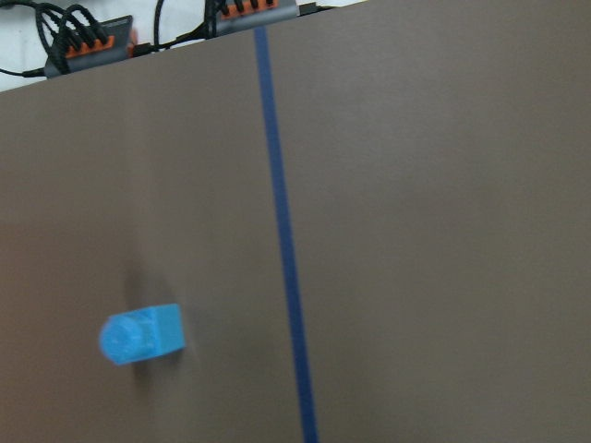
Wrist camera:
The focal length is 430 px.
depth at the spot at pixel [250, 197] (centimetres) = 31.3
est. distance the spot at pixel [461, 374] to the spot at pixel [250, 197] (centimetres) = 18.6
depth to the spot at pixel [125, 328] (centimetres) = 25.2
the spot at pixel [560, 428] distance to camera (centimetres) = 26.3
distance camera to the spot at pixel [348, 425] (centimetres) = 28.1
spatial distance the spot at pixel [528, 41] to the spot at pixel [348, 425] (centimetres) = 29.2
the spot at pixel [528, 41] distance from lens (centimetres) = 29.9
